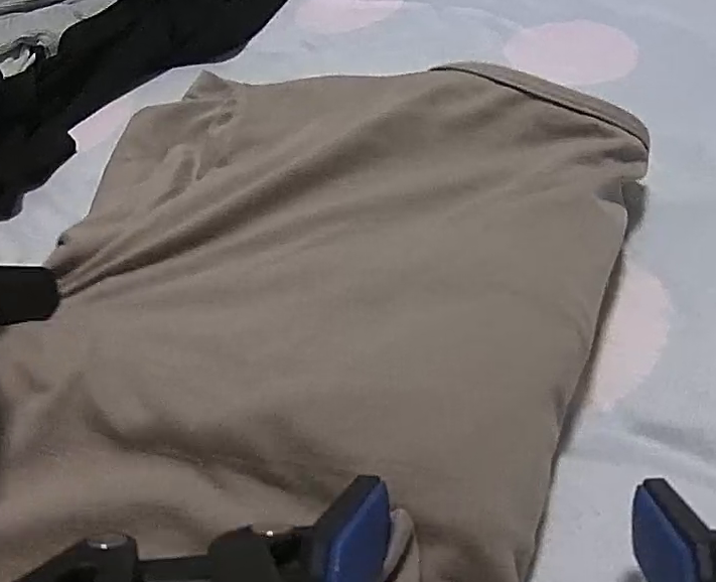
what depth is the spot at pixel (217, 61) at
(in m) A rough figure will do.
0.40 meters
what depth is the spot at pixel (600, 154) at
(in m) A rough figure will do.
0.24 meters
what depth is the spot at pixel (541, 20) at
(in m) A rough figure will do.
0.37 meters
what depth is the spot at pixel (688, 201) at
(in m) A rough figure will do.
0.25 meters
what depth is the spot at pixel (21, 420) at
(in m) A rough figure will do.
0.18 meters
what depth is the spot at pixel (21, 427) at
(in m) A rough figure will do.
0.18 meters
